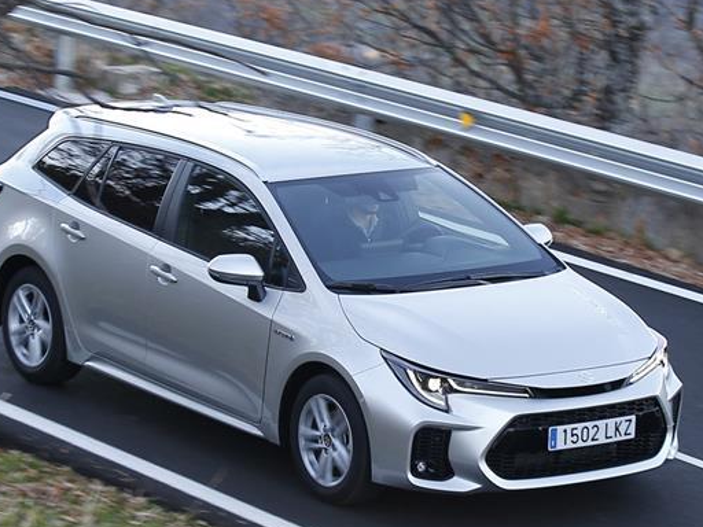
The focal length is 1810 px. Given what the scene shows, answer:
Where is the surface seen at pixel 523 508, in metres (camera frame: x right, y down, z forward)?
(0.89, 1.27, 9.53)

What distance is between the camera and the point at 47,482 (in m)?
9.59

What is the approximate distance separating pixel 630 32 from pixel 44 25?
6.55m

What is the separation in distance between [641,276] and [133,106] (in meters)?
4.83

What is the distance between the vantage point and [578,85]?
826 inches

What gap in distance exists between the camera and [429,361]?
8.90 m

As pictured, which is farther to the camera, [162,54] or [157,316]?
[162,54]

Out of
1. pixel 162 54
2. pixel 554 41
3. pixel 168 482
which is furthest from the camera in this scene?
pixel 554 41

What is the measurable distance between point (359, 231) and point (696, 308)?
426cm

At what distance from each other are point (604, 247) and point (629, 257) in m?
0.26

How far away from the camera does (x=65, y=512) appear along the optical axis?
9171mm

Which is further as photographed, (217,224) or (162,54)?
(162,54)

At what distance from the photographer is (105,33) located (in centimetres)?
1788

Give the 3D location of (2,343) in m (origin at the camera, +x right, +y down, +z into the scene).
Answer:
(-2.27, 0.52, 11.68)

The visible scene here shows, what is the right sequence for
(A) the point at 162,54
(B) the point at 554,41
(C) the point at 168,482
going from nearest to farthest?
(C) the point at 168,482 → (A) the point at 162,54 → (B) the point at 554,41

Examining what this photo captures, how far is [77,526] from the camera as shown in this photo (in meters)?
8.99

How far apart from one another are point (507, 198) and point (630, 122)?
516 cm

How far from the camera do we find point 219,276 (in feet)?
30.8

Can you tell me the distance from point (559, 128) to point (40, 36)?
6.41m

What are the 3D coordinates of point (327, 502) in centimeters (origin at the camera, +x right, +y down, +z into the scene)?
(-13, 124, 941)

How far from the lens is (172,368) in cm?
1008

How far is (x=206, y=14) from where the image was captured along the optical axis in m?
24.4

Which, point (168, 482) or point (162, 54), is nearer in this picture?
point (168, 482)
